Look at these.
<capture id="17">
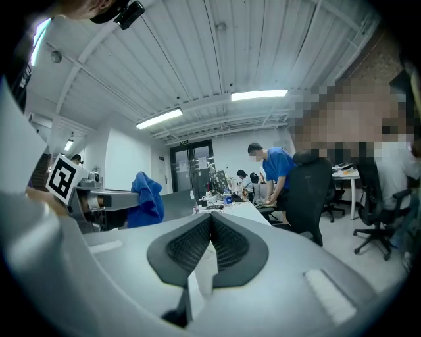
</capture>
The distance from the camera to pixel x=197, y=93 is 1.9 m.
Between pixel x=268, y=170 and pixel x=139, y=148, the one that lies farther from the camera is pixel x=139, y=148.
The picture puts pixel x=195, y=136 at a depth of 3.5 m.
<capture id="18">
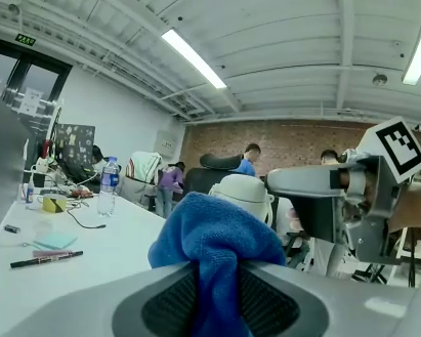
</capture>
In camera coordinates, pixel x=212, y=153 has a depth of 3.5 m.
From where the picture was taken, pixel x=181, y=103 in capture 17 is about 2.1 m away.
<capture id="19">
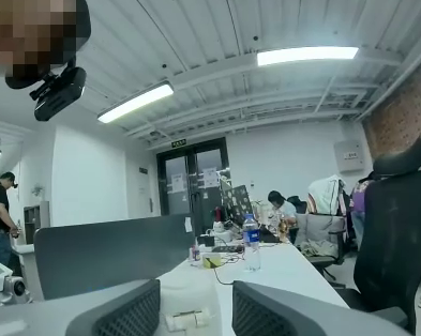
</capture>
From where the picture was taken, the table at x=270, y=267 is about 0.6 m away.
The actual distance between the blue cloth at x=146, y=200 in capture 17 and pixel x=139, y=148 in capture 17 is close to 3.1 m.
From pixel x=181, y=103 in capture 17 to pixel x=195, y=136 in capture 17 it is 1.5 m.
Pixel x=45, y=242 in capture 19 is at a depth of 0.2 m.
